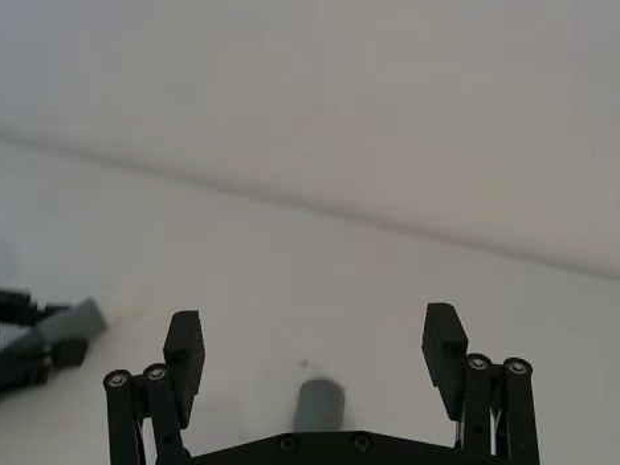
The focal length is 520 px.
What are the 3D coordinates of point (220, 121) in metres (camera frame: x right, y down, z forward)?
(-0.081, -0.100, 0.475)

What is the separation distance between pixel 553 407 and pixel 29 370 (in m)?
0.33

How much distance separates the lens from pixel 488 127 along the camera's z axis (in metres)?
0.40

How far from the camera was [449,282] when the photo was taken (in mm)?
425

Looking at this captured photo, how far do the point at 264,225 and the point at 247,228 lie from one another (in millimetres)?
16

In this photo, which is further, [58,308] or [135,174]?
[135,174]

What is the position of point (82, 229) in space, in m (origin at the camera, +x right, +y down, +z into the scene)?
(-0.199, -0.002, 0.449)

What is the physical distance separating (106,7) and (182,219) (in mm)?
187

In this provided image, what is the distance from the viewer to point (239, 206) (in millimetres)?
498

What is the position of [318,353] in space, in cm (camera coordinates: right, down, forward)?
(0.6, 8.5, 36.1)

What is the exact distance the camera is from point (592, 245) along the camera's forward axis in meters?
0.44

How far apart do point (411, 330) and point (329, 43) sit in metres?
0.22

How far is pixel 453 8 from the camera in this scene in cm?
36.2

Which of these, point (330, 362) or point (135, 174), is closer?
point (330, 362)

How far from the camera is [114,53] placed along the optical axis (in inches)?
18.27

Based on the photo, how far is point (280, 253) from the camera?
1.468 ft

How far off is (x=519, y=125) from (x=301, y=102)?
17.2 cm

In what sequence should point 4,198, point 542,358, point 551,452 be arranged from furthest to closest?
point 4,198 > point 542,358 > point 551,452

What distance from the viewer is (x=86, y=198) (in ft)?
1.58

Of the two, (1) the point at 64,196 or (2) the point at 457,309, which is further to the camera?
(1) the point at 64,196

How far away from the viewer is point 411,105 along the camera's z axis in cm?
41.1

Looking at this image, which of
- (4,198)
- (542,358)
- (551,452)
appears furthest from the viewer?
(4,198)

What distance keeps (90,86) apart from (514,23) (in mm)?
370
